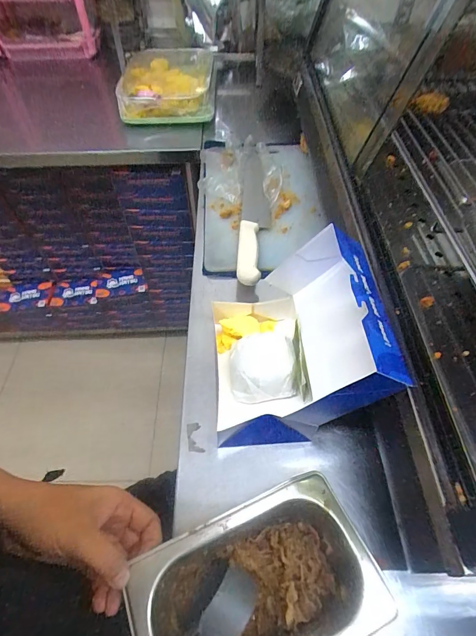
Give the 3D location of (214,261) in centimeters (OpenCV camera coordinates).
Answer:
(-3.8, -9.1, 57.5)

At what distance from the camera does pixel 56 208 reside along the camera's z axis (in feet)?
3.45

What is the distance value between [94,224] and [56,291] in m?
0.36

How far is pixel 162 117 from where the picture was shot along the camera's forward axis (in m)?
0.82

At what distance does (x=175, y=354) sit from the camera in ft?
4.75

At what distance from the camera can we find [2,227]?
1131mm

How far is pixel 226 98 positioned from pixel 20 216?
2.345 ft

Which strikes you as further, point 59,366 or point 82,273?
point 59,366

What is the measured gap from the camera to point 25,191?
1.00 m

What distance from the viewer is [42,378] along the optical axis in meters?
1.52

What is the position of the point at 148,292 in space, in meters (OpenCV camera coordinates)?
(-0.305, -0.087, 1.214)

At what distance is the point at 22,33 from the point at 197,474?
131.9 cm

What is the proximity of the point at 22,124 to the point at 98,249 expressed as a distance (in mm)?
665

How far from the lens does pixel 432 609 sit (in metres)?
0.34

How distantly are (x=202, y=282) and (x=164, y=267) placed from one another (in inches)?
24.03

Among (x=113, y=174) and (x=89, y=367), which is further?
(x=89, y=367)

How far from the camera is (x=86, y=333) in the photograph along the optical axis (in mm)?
1410

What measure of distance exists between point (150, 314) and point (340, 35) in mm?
994

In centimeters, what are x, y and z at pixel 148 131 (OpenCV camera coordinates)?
(-21.5, -44.6, 85.5)

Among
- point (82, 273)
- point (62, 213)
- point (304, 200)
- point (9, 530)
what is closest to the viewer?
point (9, 530)

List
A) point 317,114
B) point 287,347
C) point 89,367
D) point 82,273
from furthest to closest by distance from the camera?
point 89,367 → point 82,273 → point 317,114 → point 287,347

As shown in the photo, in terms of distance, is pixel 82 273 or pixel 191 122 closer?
pixel 191 122

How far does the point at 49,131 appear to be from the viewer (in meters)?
1.47
